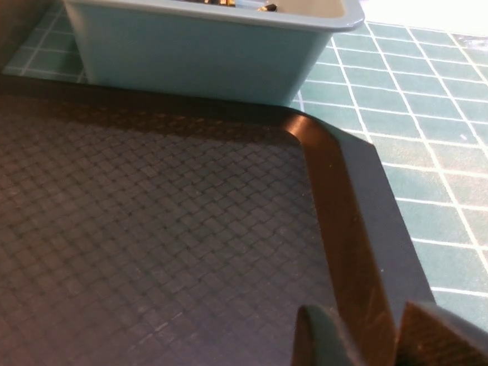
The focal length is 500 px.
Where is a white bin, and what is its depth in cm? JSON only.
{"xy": [169, 46], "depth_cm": 36.9}
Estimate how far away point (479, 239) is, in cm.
33.3
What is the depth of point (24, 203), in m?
0.314
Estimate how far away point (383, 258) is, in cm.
26.6
